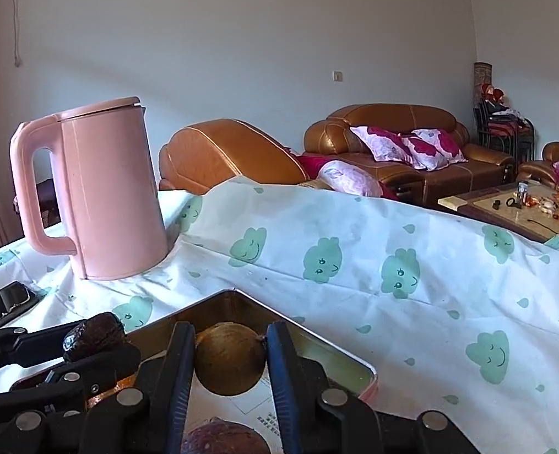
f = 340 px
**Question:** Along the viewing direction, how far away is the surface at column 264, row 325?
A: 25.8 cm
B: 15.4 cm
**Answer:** A

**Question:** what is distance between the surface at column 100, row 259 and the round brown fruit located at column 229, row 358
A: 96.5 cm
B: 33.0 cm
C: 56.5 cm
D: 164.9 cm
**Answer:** B

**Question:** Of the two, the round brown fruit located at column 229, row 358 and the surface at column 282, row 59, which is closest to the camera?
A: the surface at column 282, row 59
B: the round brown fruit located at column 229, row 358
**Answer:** B

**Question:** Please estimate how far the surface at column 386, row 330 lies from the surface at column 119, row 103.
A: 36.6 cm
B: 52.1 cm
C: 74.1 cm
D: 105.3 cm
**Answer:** A

